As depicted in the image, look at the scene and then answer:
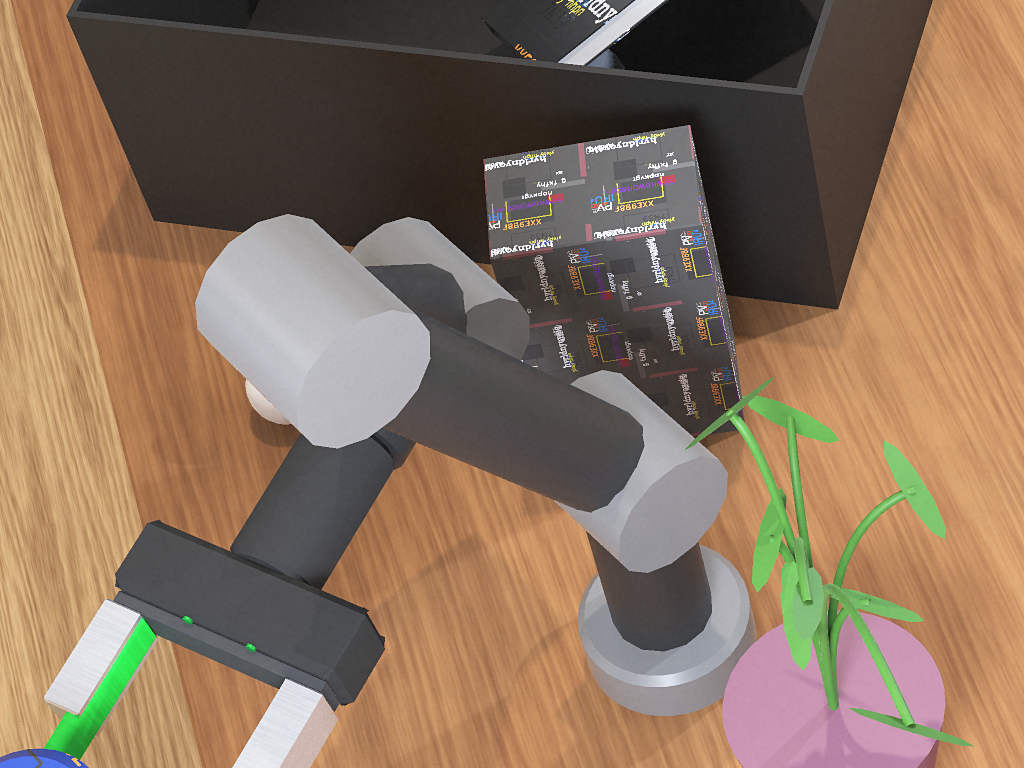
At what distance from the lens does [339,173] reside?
5.587ft

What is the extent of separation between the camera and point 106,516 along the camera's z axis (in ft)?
9.347

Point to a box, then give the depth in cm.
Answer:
(618, 268), 152.3 cm

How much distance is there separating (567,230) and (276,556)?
0.758 feet

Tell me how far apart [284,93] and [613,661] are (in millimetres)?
360

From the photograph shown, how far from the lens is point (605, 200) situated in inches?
59.82

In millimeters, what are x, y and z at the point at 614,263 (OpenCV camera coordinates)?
(49, -58, 1519)

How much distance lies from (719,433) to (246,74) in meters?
0.310

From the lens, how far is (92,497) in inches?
112.79

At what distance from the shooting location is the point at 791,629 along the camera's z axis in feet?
4.328

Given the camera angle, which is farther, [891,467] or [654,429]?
[654,429]

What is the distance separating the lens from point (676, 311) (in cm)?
155.1

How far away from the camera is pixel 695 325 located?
61.44 inches

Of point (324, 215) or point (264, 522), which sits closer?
point (264, 522)

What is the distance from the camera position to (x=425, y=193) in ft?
5.558

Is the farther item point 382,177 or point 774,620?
point 382,177

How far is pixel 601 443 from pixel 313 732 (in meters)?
0.177

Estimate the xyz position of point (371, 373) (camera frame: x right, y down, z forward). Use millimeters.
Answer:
(-54, -4, 1223)
